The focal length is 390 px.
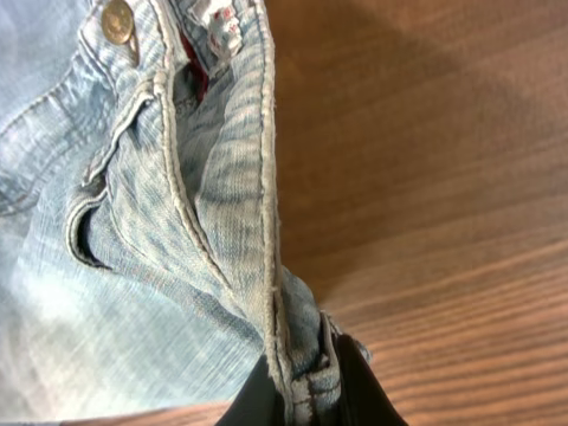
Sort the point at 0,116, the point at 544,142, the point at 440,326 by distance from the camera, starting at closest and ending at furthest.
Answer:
the point at 544,142 → the point at 440,326 → the point at 0,116

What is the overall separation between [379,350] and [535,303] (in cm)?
8.3

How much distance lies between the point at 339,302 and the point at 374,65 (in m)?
0.123

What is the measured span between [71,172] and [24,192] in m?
0.038

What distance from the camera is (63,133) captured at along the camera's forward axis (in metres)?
0.234

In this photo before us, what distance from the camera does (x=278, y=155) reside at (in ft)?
0.662

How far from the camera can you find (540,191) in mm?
170

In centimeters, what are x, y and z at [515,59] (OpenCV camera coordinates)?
(10.4, -6.9, 16.3)

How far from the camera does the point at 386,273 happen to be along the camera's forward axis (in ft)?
0.647

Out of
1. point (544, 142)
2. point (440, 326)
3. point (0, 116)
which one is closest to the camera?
point (544, 142)

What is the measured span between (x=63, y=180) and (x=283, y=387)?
0.219 metres

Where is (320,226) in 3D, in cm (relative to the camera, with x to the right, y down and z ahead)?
(2.0, 0.7, 20.2)

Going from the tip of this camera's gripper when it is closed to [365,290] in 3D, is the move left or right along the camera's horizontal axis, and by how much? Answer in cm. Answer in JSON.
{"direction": "right", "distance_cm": 3.5}

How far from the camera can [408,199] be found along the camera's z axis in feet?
0.614

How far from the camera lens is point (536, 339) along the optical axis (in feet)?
0.597

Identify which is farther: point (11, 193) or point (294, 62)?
point (11, 193)

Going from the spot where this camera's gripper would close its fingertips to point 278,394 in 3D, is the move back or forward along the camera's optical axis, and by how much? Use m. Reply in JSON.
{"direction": "back", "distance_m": 0.030}

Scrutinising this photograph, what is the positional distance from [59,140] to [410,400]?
251 millimetres

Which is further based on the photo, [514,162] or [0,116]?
[0,116]

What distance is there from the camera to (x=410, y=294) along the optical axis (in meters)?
0.196

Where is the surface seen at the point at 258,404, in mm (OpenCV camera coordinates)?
(-4, 30, 61)

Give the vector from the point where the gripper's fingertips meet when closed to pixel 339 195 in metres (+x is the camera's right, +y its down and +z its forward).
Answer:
(0.021, -0.043, 0.102)

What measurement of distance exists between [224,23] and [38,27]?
4.87 inches

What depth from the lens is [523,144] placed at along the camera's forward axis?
168 mm

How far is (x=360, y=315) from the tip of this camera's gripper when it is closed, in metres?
0.118

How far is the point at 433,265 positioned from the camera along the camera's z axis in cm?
19.0

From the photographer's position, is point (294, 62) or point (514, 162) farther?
point (294, 62)
